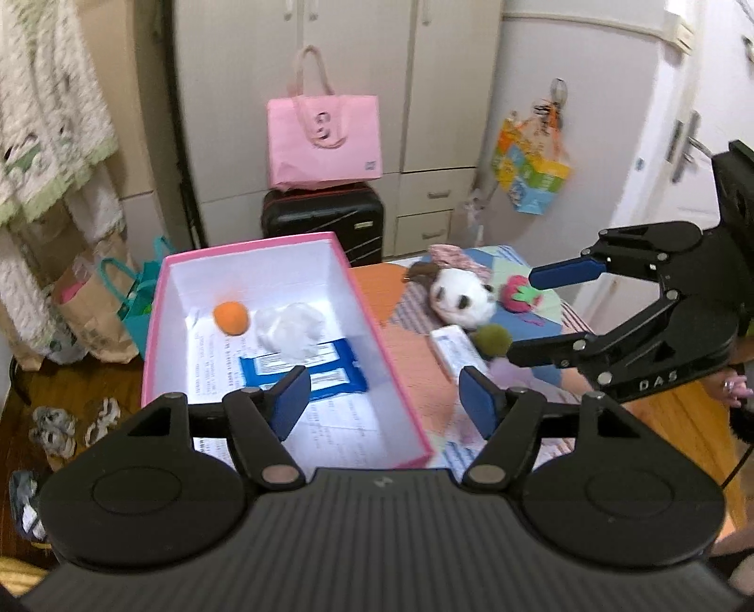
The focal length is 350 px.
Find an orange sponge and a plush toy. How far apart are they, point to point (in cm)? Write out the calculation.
Orange sponge: pixel (231, 315), depth ≈ 40.2 cm
Plush toy: pixel (462, 300), depth ≈ 41.5 cm
Difference in the image plane ≈ 28.0 cm
Depth difference = 41.5 − 40.2 = 1.3 cm
Total distance = √(difference in the image plane² + depth difference²) = √(28.0² + 1.3²) = 28.0 cm
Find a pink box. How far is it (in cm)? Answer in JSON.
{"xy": [370, 430], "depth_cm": 33.8}
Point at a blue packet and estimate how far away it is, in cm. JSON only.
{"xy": [336, 373], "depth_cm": 36.9}
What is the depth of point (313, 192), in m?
1.008
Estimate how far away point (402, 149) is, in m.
1.165
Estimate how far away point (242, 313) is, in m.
0.410
